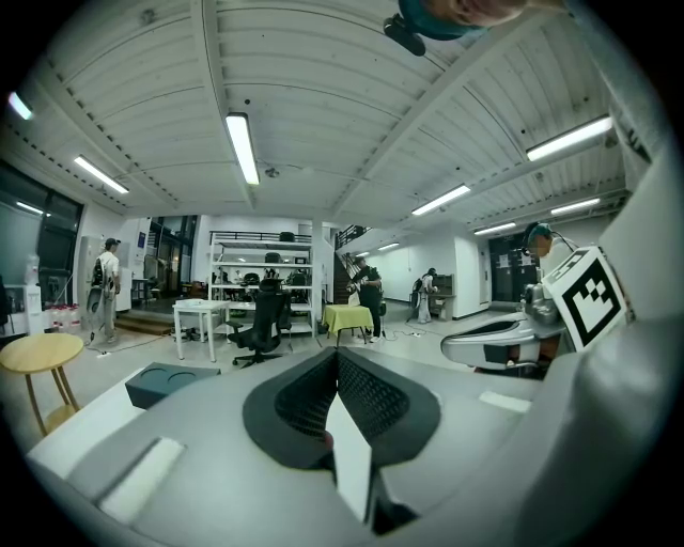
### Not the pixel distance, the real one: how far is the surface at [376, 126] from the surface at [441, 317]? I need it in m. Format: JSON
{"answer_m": 4.69}

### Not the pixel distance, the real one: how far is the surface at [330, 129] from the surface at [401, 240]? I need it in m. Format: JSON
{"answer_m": 4.99}

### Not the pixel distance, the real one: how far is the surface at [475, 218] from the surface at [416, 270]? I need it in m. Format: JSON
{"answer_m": 2.49}

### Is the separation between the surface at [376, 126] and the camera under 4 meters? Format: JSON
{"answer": true}

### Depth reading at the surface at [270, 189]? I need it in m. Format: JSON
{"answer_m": 2.81}

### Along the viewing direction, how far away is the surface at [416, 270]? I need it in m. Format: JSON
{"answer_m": 5.26}

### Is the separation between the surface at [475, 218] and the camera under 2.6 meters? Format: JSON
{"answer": false}

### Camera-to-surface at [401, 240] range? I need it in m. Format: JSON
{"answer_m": 5.84}

